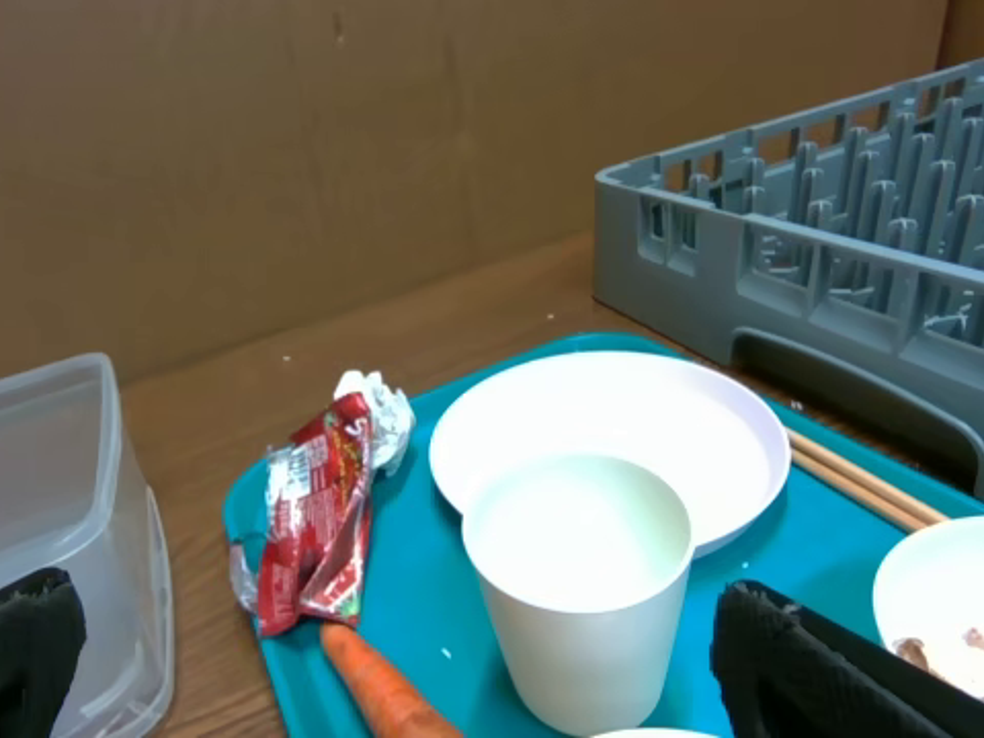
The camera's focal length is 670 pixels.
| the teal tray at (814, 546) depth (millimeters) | 305 |
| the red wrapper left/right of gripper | left |
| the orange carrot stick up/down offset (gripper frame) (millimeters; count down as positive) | +151 |
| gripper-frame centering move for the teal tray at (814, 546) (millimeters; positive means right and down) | +192, +135 |
